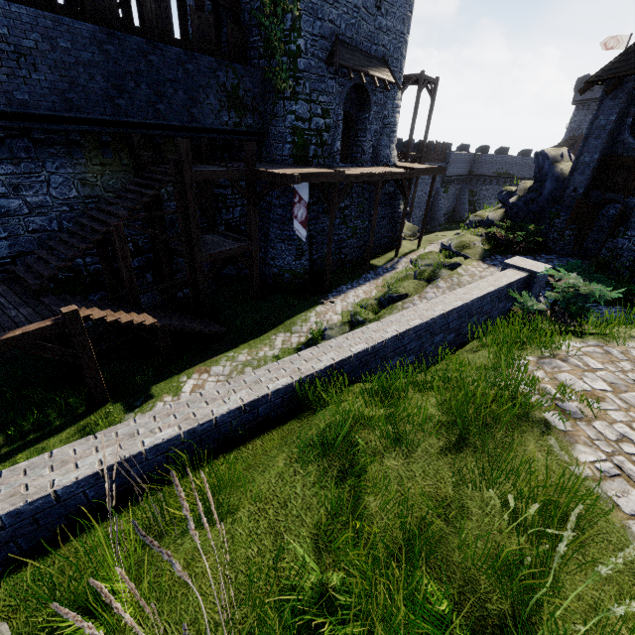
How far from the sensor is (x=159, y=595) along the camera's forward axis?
7.41ft

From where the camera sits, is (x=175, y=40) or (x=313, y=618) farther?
(x=175, y=40)

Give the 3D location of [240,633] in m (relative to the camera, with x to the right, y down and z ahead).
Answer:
(-0.51, 2.09, 2.10)

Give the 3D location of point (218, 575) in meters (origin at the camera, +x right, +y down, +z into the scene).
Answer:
(-0.73, 1.92, 2.36)

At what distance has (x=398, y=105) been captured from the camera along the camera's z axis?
20.8 metres

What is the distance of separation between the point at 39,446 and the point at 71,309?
3.68 m

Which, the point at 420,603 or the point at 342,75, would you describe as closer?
the point at 420,603

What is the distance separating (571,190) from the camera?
620 inches

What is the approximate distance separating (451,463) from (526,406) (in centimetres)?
148

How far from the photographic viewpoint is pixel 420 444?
3385mm

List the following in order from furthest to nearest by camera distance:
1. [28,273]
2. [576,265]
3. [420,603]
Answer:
[576,265]
[28,273]
[420,603]

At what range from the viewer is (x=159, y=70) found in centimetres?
1195

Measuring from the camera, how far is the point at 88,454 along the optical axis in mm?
3164

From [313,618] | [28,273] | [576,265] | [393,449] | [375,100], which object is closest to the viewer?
[313,618]

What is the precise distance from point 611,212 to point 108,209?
22.1 metres

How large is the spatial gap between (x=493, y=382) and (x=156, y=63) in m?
15.2

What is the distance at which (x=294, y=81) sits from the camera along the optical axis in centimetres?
1477

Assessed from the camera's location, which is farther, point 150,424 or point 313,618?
point 150,424

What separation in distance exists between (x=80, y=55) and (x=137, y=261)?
7.14 m

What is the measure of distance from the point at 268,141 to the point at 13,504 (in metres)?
17.9

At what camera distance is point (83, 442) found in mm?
3289

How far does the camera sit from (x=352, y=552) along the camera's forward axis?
2.32 metres

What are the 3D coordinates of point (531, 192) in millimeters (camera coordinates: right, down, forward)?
(11733, -6833, 17422)
